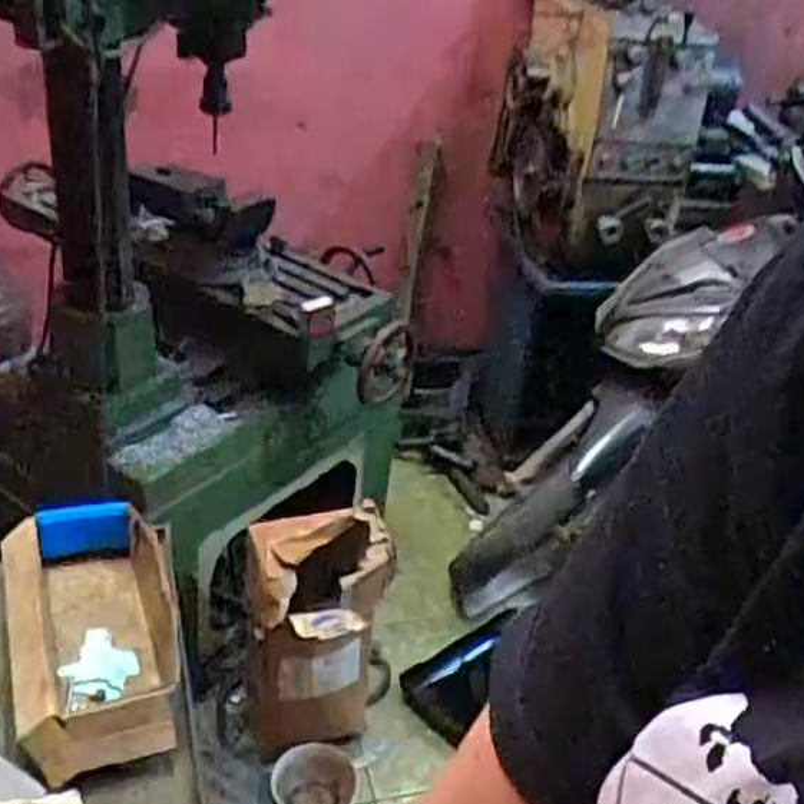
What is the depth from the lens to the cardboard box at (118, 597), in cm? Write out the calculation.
Edge pixels: (79, 505), (104, 768)
Real span parallel to the image plane ≈ 24.0 cm
Span in pixels = √((104 − 79)² + (768 − 505)²) = 264 px
Focal length ≈ 940 px
Distance = focal length × real span ÷ span in pixels = 940 × 24.0 ÷ 264 = 85.5 cm
